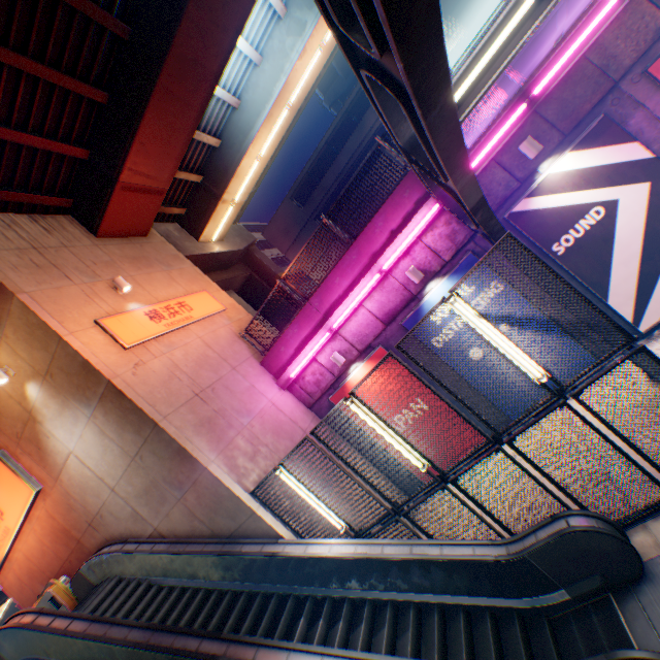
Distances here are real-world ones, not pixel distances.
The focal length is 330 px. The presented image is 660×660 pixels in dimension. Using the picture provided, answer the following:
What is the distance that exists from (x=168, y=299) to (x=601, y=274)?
12209 mm

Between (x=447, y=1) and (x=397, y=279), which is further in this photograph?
(x=447, y=1)

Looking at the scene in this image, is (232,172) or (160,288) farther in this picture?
(232,172)

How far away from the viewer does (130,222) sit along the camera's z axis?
11.6 meters

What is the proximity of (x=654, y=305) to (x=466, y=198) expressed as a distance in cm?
655

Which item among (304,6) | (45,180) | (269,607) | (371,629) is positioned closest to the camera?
(371,629)

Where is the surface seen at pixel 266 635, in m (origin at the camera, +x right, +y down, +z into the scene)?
(-1.25, 6.02, 6.50)

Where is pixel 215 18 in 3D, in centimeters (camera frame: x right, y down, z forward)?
(-310, -842, 891)

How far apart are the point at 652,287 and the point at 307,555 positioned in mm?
9695

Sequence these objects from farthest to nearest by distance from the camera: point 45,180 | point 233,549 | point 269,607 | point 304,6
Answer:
point 304,6 > point 45,180 > point 233,549 > point 269,607

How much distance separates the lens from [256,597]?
721cm

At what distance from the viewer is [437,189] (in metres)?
7.00

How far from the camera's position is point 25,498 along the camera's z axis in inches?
385

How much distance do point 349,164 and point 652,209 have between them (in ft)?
80.1

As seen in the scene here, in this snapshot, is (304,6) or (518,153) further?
(304,6)

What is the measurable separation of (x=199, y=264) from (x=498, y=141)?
13.4 meters

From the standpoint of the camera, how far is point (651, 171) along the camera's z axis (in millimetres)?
7059

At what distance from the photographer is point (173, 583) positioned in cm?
821

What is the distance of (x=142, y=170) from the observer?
414 inches

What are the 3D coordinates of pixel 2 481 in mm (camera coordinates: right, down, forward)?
(-9790, 4517, 9867)

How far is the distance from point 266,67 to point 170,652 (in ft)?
57.3

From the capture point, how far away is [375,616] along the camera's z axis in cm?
629

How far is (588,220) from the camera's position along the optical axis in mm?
7602
